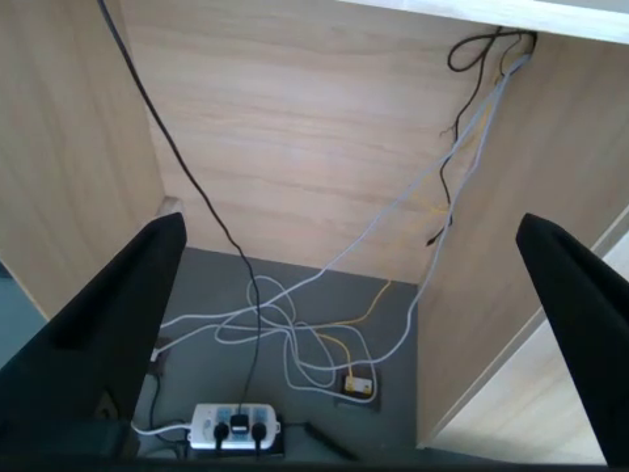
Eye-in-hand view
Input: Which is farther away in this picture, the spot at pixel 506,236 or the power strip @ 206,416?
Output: the power strip @ 206,416
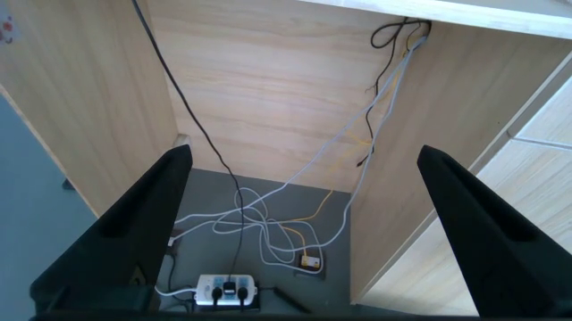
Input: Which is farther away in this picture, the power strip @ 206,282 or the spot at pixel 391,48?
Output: the power strip @ 206,282
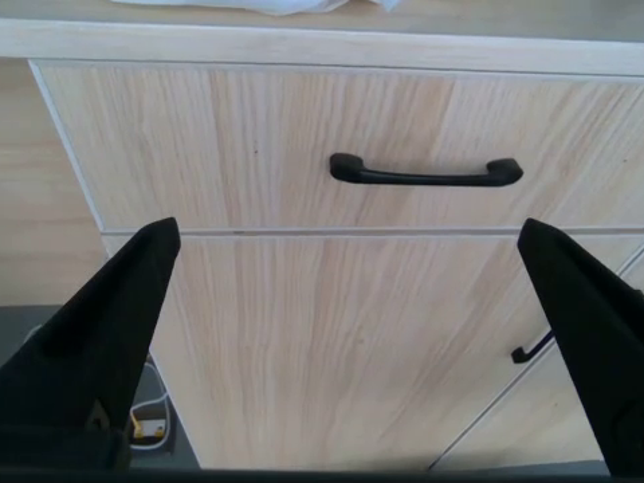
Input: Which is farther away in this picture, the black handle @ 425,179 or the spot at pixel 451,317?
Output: the spot at pixel 451,317
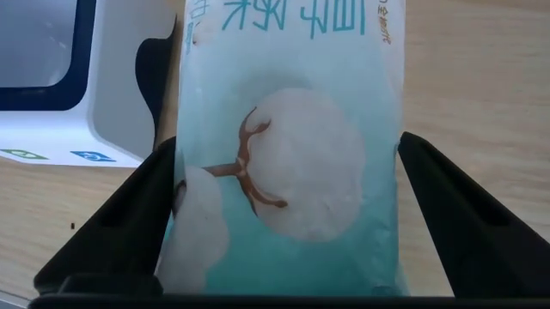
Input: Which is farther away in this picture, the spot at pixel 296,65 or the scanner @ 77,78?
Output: the scanner @ 77,78
